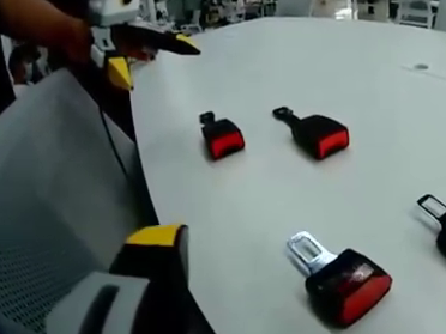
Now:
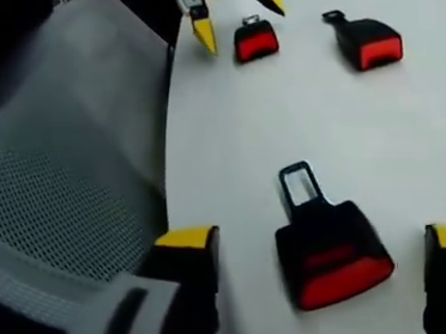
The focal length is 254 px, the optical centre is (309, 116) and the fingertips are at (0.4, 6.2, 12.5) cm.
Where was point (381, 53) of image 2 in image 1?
[333, 143]
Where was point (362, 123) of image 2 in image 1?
[332, 199]
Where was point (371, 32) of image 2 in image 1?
[322, 128]
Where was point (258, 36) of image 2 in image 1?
[226, 136]
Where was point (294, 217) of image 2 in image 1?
[310, 270]
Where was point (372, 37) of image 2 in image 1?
[324, 132]
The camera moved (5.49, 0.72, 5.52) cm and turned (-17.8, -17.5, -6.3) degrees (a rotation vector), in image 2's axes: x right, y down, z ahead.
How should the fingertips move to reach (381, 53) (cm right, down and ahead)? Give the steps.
Match in image 1: (333, 143)
Lens distortion: too large to triangulate
Depth by eye ≈ 22.4 cm
Right of the camera ≈ 6.7 cm
Down from the camera ≈ -5.9 cm
Offset = (right, down, depth) − fingertips = (6.7, -5.9, 22.4) − (0.4, 6.2, 12.5) = (6.3, -12.1, 9.9) cm
Between the fingers? no
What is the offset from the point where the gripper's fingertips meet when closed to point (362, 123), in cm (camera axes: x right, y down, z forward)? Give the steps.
Match in image 1: (332, 199)
Lens distortion: small
Without the rotation = (332, 199) rotated by (17.8, 17.5, 6.3) degrees = (407, 126)
Shift in x = 407 − 362 = 45 px
Pixels from centre = 407 − 309 = 98 px
Depth = (focal length × move right − pixels from centre × move ahead) / shift = (254 × 5.49 − 98 × 5.52) / 45 = (1394.46 − 540.96) / 45 = 853.5 / 45 = 19.0 cm
Right of the camera = (x − centre x) × depth / focal length = (362 − 309) × 19.0 / 254 = 4.0 cm
Down from the camera = (y − centre y) × depth / focal length = (123 − 116) × 19.0 / 254 = 0.5 cm
Offset = (right, down, depth) − fingertips = (4.0, 0.5, 19.0) − (0.4, 6.2, 12.5) = (3.6, -5.7, 6.5) cm
Between the fingers? no
